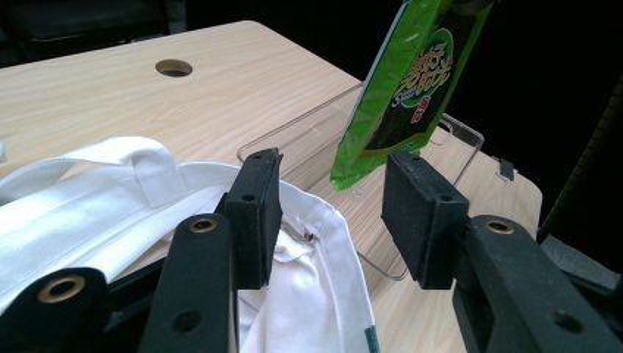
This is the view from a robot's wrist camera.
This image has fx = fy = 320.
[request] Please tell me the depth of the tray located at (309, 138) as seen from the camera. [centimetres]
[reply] Maybe 41.8 centimeters.
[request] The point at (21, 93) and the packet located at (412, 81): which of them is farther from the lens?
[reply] The point at (21, 93) is further.
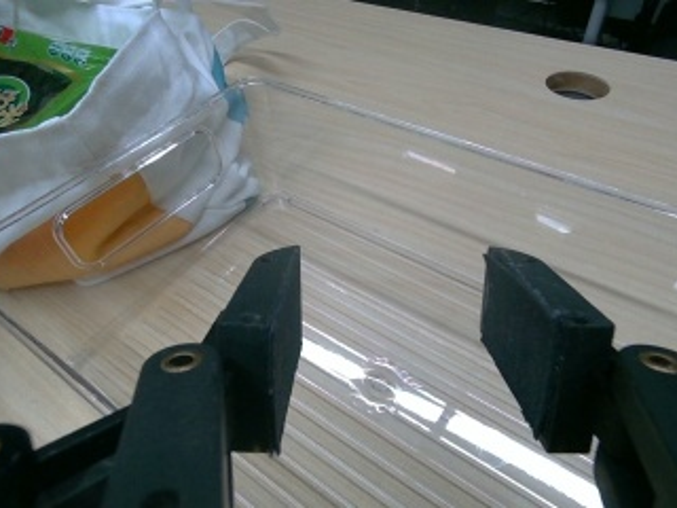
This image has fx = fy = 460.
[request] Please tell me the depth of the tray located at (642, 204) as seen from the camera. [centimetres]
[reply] Maybe 26.5 centimeters.
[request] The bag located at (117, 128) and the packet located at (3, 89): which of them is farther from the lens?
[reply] The packet is further.
